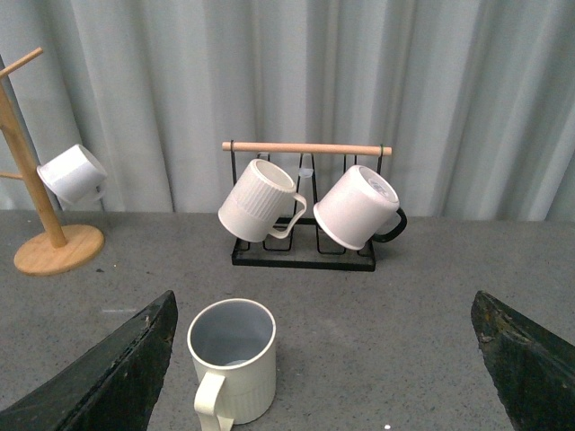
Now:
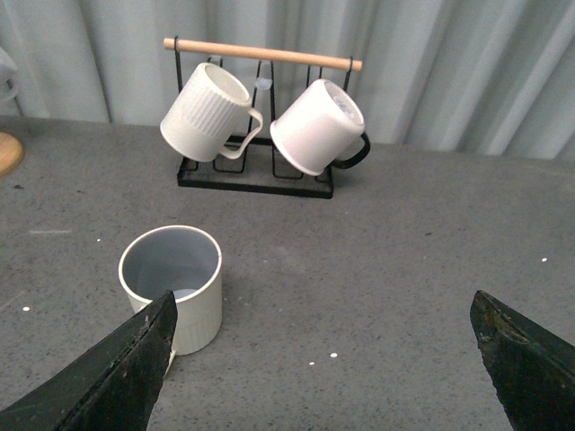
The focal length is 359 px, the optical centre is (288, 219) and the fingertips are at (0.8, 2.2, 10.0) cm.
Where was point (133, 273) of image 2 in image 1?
[198, 342]
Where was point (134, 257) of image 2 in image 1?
[199, 327]
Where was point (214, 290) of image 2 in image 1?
[268, 359]
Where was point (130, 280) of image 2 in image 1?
[196, 348]
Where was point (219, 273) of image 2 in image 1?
[273, 342]
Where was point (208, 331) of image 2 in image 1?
[264, 401]
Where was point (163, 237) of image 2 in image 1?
[223, 309]
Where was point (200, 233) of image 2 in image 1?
[256, 305]
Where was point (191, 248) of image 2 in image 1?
[248, 319]
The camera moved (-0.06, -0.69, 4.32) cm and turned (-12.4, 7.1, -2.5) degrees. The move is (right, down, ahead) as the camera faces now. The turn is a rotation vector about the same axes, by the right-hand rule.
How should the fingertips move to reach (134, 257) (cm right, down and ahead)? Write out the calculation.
Same point in image 1: (199, 327)
Lens distortion: small, but the shift is too small to rely on once the turn is undone
Depth ≈ 30.4 cm
Right of the camera = (x - centre x) * depth / focal length = (134 - 288) * 30.4 / 359 = -13.0 cm
Down from the camera = (y - centre y) * depth / focal length = (257 - 219) * 30.4 / 359 = 3.2 cm
Offset = (right, down, depth) - fingertips = (-13.0, 3.2, 30.4) - (0.8, 2.2, 10.0) = (-13.8, 1.0, 20.4) cm
Between the fingers? no
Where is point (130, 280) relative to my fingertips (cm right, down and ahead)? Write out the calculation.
Same point in image 1: (196, 348)
Lens distortion: small
Without the rotation = (196, 348) rotated by (12.4, -7.1, 2.5) degrees = (149, 264)
Parallax in x = 149 - 130 = 19 px
Pixels from centre = 149 - 288 = -139 px
Depth = (focal length * move right - pixels from centre * move ahead) / parallax = (359 * (-0.06) - (-139) * 4.32) / 19 = (-21.54 - (-600.48)) / 19 = 578.94 / 19 = 30.5 cm
Right of the camera = (x - centre x) * depth / focal length = (130 - 288) * 30.5 / 359 = -13.4 cm
Down from the camera = (y - centre y) * depth / focal length = (280 - 219) * 30.5 / 359 = 5.2 cm
Offset = (right, down, depth) - fingertips = (-13.4, 5.2, 30.5) - (0.8, 2.2, 10.0) = (-14.2, 3.0, 20.5) cm
Between the fingers? no
